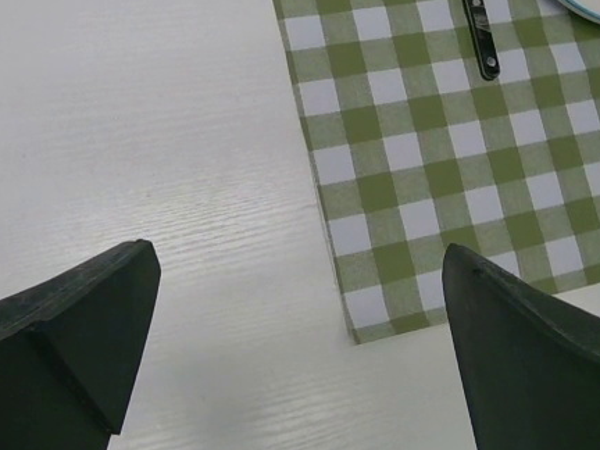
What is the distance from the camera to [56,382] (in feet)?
0.314

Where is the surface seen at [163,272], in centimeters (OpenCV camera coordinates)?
(-8.4, 2.9, 33.7)

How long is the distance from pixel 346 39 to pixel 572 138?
18.5 centimetres

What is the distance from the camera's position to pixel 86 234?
0.333 metres

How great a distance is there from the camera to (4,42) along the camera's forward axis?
33.8 centimetres

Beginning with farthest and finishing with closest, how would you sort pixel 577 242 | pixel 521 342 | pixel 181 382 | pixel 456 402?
pixel 577 242 > pixel 456 402 > pixel 181 382 > pixel 521 342

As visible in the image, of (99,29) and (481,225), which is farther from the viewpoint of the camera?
(481,225)

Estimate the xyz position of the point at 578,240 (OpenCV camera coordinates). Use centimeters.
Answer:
(20.1, 1.1, 38.6)

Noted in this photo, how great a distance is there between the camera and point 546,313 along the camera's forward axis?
0.093m

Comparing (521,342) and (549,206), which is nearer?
(521,342)

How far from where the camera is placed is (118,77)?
13.67 inches

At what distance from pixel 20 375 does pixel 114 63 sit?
303mm

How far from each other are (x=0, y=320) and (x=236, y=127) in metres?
0.277

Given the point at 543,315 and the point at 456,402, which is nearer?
the point at 543,315

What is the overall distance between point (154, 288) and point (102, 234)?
204mm

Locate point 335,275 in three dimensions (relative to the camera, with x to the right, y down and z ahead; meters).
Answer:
(0.023, 0.032, 0.355)

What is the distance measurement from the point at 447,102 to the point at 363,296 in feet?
0.498

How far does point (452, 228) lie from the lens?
372 mm

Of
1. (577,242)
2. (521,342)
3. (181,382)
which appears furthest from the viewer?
(577,242)

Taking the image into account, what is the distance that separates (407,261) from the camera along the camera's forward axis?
363mm

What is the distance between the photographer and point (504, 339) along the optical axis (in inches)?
3.89

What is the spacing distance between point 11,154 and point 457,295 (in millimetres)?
298

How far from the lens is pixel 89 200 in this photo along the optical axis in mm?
335
